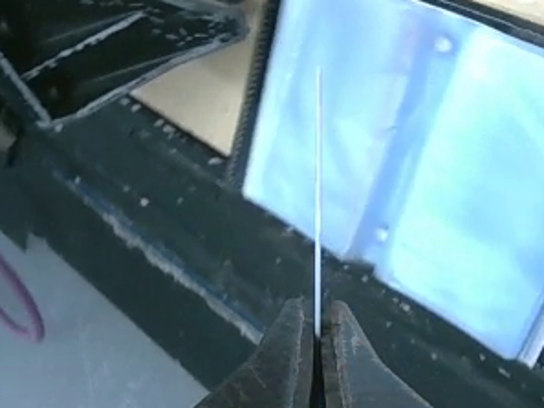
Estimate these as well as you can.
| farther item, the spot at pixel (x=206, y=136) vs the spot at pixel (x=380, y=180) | The spot at pixel (x=206, y=136). |
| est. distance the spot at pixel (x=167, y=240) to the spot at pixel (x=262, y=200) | 0.076 metres. |
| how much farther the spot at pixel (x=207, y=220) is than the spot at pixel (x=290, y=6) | 0.059 metres. |
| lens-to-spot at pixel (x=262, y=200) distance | 0.295 metres. |
